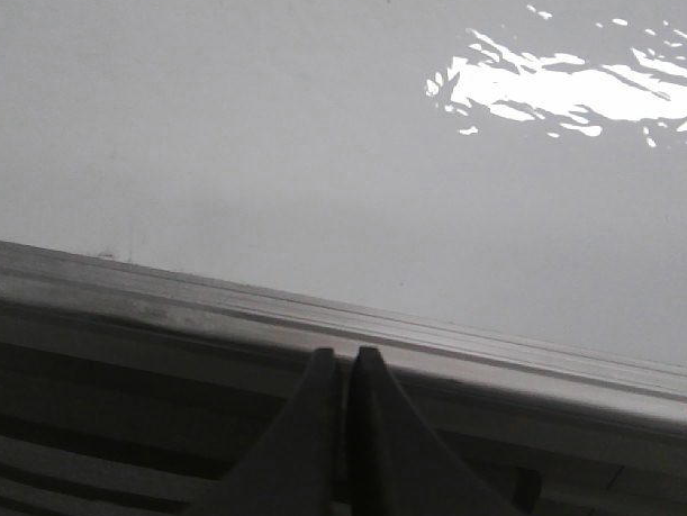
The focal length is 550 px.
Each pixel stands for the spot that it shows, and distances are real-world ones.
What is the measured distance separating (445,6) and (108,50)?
12.2 centimetres

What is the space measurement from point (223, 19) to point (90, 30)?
0.160 feet

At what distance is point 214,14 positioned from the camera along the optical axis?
7.81 inches

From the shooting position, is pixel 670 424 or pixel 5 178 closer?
pixel 670 424

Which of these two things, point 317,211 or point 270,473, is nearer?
point 270,473

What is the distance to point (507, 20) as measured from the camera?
0.192 m

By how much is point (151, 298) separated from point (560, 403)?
0.428ft

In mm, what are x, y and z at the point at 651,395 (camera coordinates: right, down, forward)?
(95, 42, 175)

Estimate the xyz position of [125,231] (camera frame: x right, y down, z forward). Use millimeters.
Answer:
(-75, -9, 193)

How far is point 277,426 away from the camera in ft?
0.272

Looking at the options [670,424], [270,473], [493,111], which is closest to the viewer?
[270,473]

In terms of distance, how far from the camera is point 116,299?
17.7 cm

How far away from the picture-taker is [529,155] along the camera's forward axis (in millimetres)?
187

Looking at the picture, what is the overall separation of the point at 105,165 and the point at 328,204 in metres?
0.080

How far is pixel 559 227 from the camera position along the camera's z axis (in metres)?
0.184

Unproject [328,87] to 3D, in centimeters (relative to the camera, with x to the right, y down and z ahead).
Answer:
(-0.5, -6.0, 19.3)

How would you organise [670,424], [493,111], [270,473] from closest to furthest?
[270,473] → [670,424] → [493,111]

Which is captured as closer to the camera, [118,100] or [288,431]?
[288,431]

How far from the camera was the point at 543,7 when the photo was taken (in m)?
0.191

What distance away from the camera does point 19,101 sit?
0.199m

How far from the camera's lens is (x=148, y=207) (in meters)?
0.193

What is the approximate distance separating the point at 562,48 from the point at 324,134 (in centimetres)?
8.8

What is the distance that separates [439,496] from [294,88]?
157 millimetres
